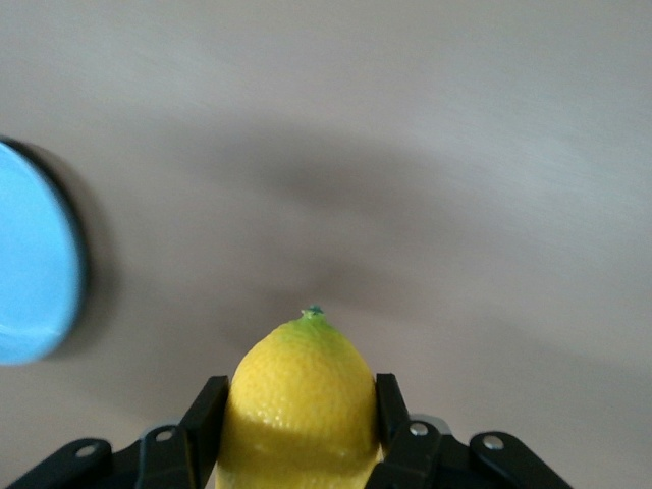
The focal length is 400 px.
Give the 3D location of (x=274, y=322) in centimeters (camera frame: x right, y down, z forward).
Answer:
(-4.0, 5.7, 29.4)

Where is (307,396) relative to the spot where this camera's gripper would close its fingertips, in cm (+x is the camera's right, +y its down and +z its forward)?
(0.4, -1.1, -3.6)

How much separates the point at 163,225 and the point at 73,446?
218mm

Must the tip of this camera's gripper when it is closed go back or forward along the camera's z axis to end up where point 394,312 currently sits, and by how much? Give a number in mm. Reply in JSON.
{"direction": "forward", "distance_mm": 105}

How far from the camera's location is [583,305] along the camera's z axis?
23.9 centimetres

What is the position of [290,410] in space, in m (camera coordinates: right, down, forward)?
(-0.012, 0.052, 0.125)

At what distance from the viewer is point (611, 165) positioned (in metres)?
0.221

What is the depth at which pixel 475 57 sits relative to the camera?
227mm

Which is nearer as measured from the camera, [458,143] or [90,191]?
[458,143]

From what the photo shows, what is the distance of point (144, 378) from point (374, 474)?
12.02 inches

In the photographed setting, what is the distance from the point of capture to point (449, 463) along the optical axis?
105 mm

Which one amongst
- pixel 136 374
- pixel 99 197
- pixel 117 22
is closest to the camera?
pixel 117 22

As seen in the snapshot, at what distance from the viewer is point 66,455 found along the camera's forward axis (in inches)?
3.97

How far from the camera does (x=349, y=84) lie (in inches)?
9.74

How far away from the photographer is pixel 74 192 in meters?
0.316

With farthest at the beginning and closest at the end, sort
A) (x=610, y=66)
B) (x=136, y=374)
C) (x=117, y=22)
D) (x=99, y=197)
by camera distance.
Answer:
(x=136, y=374) → (x=99, y=197) → (x=117, y=22) → (x=610, y=66)

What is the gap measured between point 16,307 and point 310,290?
265 mm

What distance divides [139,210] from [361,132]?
0.181m

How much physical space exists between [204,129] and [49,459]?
22.5 cm

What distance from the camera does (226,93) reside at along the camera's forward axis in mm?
269

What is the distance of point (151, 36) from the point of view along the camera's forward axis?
274 millimetres

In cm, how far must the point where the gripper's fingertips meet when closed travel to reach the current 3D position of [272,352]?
3.2

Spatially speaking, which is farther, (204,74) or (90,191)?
(90,191)

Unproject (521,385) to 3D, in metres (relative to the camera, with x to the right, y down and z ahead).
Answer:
(0.127, 0.092, 0.257)

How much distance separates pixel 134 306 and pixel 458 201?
0.867 feet

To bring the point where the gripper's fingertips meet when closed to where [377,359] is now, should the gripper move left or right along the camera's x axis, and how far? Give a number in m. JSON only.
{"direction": "right", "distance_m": 0.045}

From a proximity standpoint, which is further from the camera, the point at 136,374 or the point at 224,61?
the point at 136,374
